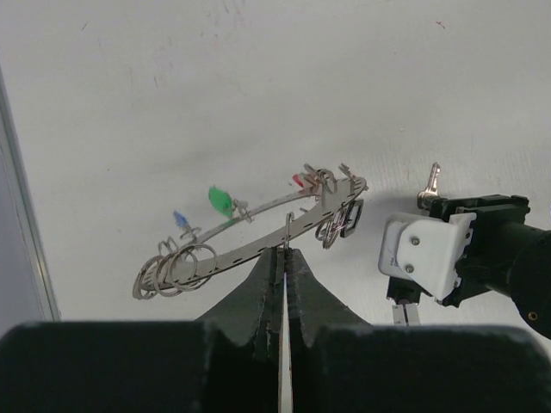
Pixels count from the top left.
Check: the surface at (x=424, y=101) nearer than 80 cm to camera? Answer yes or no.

Yes.

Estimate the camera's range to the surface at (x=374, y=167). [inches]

16.0 in.

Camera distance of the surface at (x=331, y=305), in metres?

0.086 m.

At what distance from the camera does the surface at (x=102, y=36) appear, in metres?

0.427 m.

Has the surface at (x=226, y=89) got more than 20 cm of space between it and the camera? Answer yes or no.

Yes.

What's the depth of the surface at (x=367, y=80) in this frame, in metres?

0.404 m.

